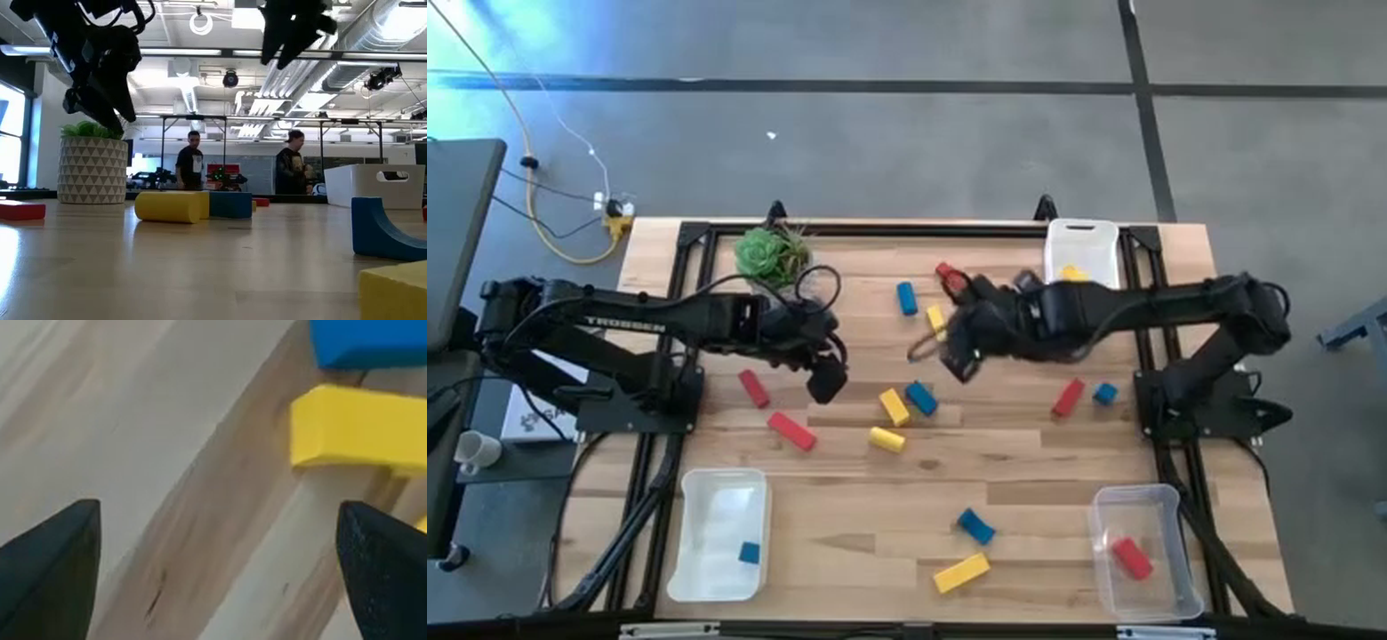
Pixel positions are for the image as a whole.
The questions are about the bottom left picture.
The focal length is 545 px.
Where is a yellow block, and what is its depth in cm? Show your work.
Position in the image: (371, 431)
Opposite edges: (368, 465), (373, 392)
Span in the image = √((373 - 368)² + (465 - 392)²) = 73 px
Actual span ≈ 3.0 cm
Depth = focal length · actual span / span in the image = 545 · 3.0 / 73 = 22.4 cm
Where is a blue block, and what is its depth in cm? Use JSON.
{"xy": [389, 322], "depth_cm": 23.0}
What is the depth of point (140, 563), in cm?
21.6
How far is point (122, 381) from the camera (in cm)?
22.9
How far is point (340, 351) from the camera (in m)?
0.233
